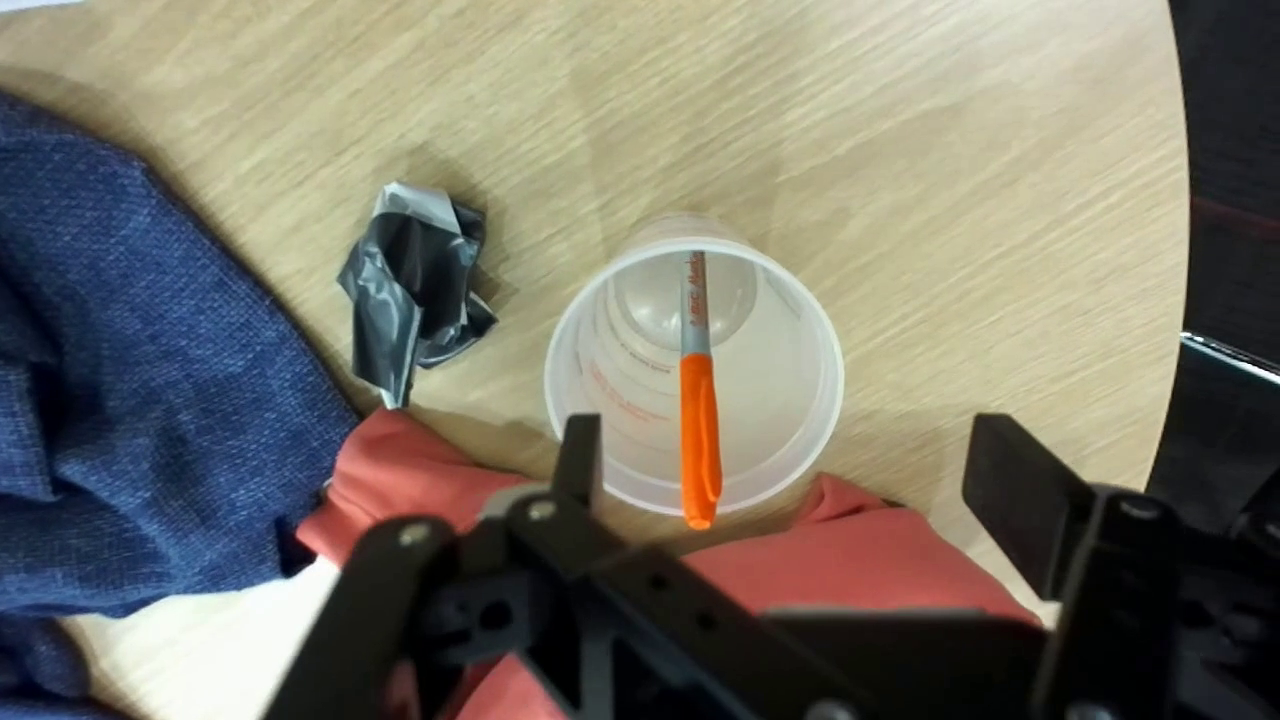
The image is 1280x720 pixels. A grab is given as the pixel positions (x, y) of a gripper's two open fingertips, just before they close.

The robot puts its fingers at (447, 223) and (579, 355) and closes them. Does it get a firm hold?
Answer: No

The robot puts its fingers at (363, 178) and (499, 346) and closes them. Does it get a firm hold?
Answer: Yes

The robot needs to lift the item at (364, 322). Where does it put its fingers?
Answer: [[351, 216], [478, 361]]

